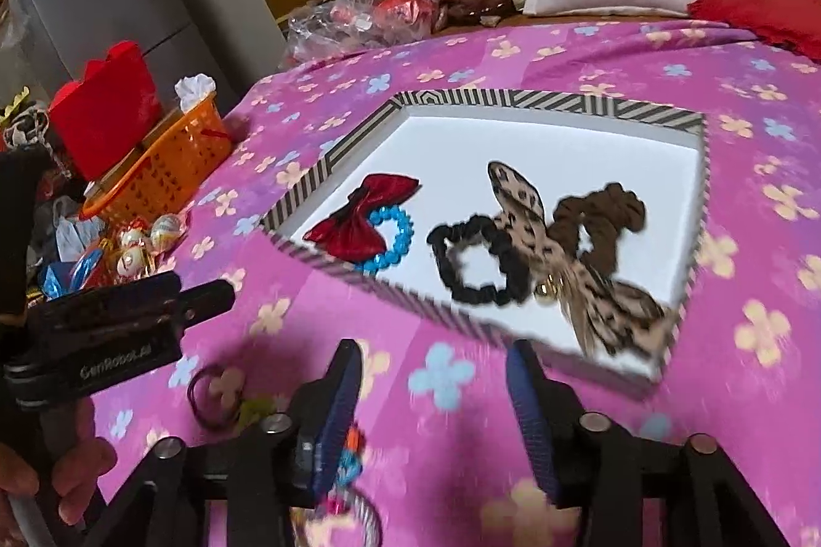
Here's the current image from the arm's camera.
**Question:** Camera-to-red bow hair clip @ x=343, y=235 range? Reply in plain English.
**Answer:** It's 28.5cm away.

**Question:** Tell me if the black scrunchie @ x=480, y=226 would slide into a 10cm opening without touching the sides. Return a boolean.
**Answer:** True

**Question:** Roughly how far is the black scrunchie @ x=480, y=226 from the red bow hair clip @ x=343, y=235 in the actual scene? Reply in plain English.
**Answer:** It's about 10.6cm.

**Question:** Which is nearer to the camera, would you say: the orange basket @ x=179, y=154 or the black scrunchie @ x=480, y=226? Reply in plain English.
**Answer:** Pretty sure it's the black scrunchie.

